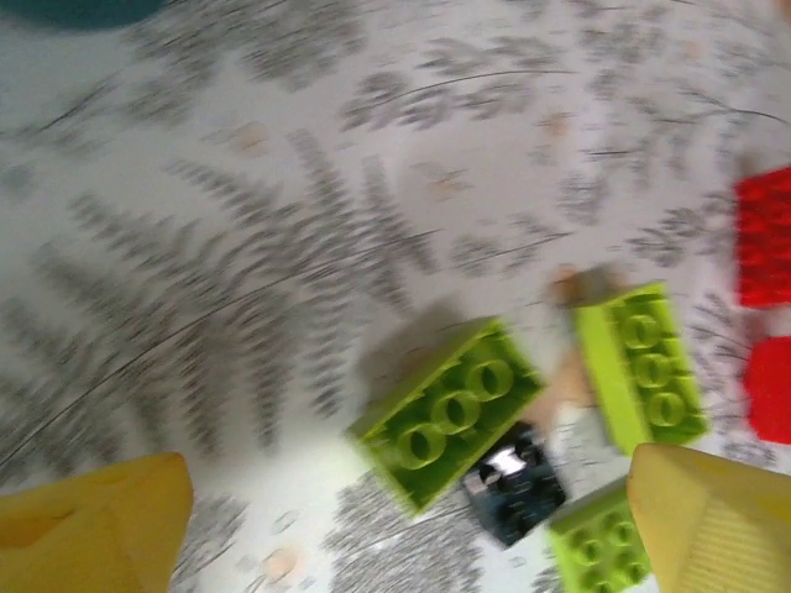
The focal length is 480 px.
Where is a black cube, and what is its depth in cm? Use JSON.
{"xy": [518, 486], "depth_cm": 16.4}
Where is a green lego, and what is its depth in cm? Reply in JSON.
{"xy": [451, 412], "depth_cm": 16.1}
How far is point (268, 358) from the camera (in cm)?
16.1
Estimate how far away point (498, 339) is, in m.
0.166
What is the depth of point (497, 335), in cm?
16.6
